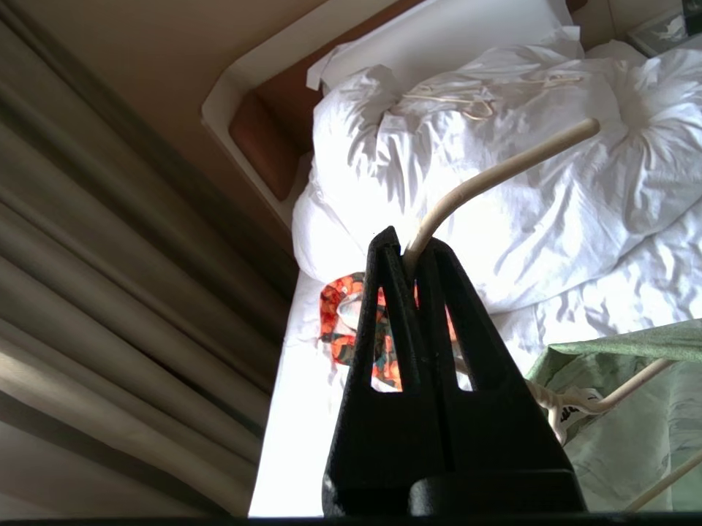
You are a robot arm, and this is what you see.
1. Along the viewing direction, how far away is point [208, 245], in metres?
1.983
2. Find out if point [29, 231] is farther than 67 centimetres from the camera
yes
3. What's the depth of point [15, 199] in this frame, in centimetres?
147.1
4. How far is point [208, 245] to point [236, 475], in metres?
0.901
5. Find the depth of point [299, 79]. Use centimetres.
161.8
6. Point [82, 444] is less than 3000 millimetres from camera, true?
yes
